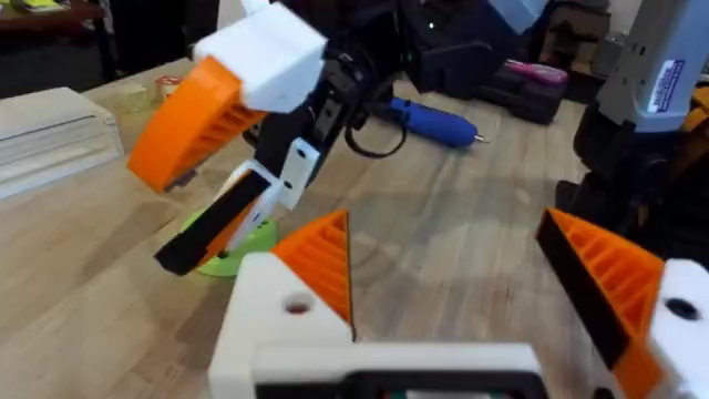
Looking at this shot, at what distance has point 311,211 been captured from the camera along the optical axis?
45.5 centimetres

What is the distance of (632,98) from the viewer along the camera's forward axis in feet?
1.174

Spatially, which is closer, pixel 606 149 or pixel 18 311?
pixel 18 311

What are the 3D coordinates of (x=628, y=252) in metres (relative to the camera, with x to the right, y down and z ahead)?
(0.095, 0.017, 0.139)

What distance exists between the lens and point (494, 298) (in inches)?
15.12

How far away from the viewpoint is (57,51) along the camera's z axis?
2.975 metres

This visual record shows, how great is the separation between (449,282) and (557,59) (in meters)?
1.680

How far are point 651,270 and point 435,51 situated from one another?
189 mm

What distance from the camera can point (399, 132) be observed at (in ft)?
2.106

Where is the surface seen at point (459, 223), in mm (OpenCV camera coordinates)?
(126, 23, 472)

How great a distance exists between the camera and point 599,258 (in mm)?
142

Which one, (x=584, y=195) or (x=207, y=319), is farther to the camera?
(x=584, y=195)

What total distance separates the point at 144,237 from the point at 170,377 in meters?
0.156

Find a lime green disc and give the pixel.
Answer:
[237, 254]

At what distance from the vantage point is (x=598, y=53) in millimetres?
1651

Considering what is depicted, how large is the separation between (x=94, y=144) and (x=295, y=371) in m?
0.482

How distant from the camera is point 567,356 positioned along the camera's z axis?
0.342 meters

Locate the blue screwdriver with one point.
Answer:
[433,123]

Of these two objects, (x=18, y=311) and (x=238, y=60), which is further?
(x=18, y=311)
